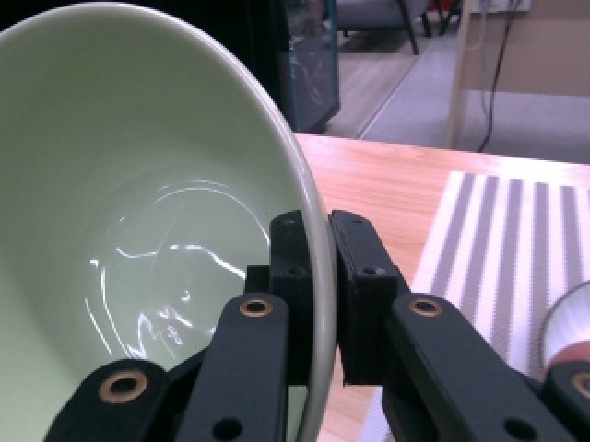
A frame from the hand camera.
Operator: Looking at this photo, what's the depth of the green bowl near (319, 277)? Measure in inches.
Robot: 3.0 inches from the camera.
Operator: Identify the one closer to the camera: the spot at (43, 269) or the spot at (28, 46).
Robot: Should be the spot at (28, 46).
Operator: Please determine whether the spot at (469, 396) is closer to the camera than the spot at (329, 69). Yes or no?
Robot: yes
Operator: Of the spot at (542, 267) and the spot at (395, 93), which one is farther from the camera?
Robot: The spot at (395, 93) is further.
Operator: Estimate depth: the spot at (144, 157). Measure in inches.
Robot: Roughly 6.4 inches.
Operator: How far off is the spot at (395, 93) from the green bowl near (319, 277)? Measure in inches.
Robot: Around 95.7 inches, point to point.
